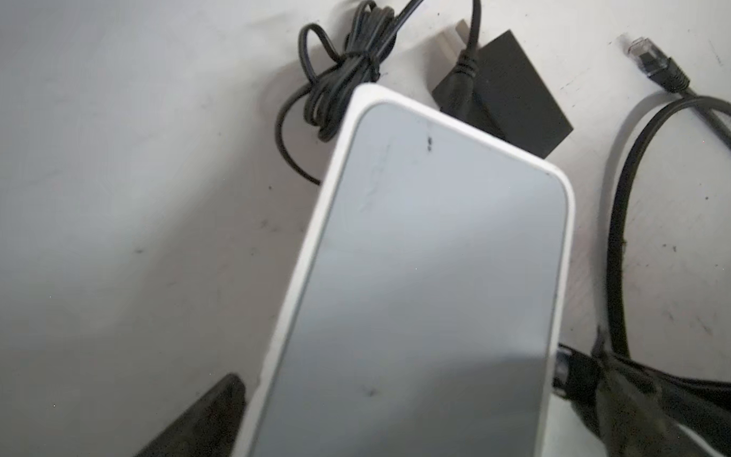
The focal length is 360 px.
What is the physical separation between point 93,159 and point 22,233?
0.024 metres

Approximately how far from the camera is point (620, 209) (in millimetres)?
165

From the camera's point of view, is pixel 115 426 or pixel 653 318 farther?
pixel 653 318

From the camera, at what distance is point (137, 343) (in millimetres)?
115

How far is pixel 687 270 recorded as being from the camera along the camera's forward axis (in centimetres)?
18.1

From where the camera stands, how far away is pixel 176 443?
0.082 m

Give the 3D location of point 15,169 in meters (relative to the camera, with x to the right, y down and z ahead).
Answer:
(-0.093, -0.016, 0.112)

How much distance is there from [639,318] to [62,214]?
0.755 ft

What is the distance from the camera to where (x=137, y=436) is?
11.3cm

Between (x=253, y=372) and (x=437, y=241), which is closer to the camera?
(x=437, y=241)

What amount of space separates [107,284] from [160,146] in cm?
3.9

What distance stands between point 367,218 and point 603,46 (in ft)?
0.652

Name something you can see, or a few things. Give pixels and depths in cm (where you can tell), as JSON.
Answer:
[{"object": "plug", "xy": [568, 366]}, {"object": "black adapter", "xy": [514, 105], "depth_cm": 12.9}, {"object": "white switch", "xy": [437, 260]}]

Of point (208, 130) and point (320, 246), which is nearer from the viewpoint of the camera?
point (320, 246)

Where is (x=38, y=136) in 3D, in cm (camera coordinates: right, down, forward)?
(-9.0, -2.5, 11.4)

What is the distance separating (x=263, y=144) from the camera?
0.129 meters

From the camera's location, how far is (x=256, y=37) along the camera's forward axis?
0.132 meters

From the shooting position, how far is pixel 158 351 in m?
0.116
